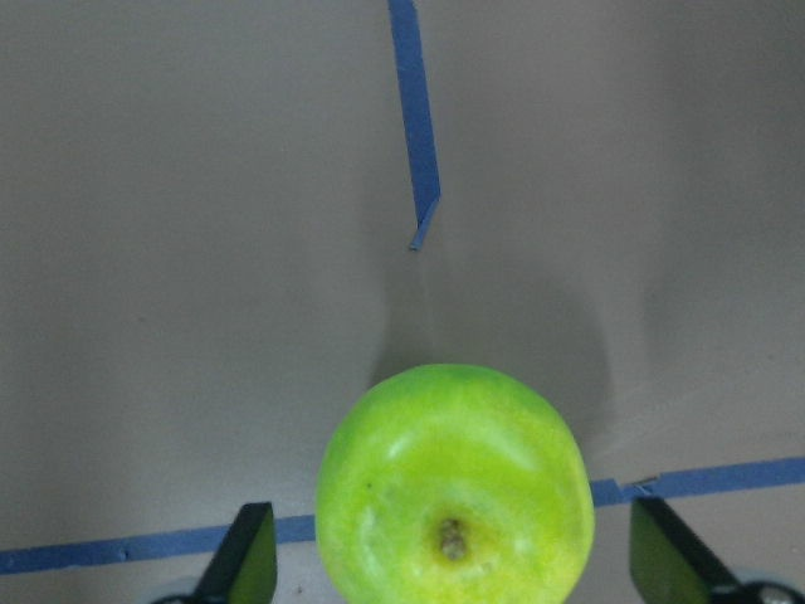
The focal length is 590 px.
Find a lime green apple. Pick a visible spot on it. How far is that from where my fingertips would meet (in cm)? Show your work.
Where the fingertips would meet: at (448, 512), depth ≈ 16.0 cm
Lime green apple: at (454, 497), depth ≈ 15.5 cm
Ahead = object depth − fingertip depth = 15.5 − 16.0 = -0.5 cm
Right of the fingertips ≈ 0.1 cm
Down from the fingertips ≈ -0.6 cm
Total distance = √(ahead² + right² + down²) = √((-0.5)² + 0.1² + (-0.6)²) = 0.8 cm
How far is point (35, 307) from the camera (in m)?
0.225
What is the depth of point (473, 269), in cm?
21.2
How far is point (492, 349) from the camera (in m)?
0.213
